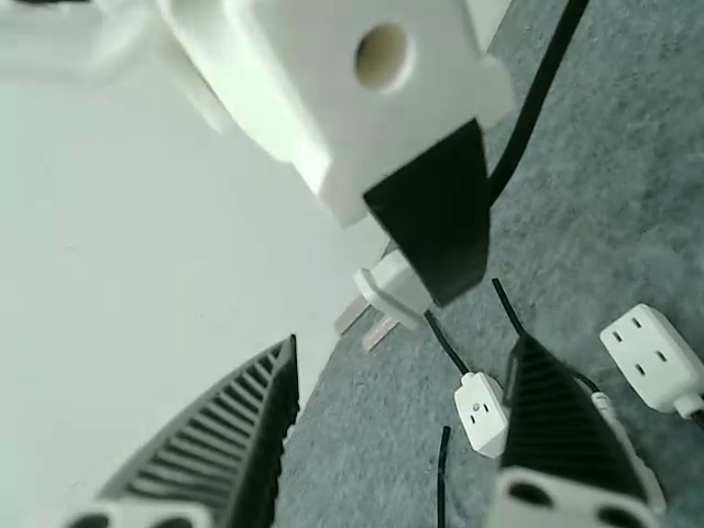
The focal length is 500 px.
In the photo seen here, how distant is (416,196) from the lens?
90 mm

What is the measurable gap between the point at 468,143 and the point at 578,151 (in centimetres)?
34.6

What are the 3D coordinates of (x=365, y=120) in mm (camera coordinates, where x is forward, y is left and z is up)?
(76, -2, 22)

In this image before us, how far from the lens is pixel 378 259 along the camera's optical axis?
58.4 centimetres

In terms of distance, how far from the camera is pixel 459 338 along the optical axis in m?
0.40

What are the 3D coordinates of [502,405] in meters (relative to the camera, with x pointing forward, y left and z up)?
(0.311, -0.095, -0.088)

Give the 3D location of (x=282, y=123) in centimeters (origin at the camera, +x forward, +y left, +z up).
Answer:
(7.9, 1.1, 2.3)

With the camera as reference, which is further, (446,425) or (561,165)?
(561,165)

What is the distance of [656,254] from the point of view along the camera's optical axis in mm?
287

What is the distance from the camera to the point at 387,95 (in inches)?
2.98

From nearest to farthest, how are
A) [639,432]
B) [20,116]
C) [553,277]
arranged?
[639,432]
[553,277]
[20,116]

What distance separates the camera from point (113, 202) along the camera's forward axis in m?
0.47

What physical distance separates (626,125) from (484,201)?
1.052 ft

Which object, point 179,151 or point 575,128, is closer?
point 575,128

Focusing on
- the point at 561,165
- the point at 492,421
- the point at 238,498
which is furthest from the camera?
the point at 561,165

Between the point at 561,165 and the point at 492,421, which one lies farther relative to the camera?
the point at 561,165

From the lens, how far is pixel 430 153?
0.277ft

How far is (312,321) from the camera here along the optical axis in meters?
0.56

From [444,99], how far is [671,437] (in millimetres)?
233

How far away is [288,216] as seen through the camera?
0.54m

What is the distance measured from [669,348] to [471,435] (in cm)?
12.7

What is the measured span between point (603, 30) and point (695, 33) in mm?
105

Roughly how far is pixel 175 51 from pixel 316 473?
1.501ft
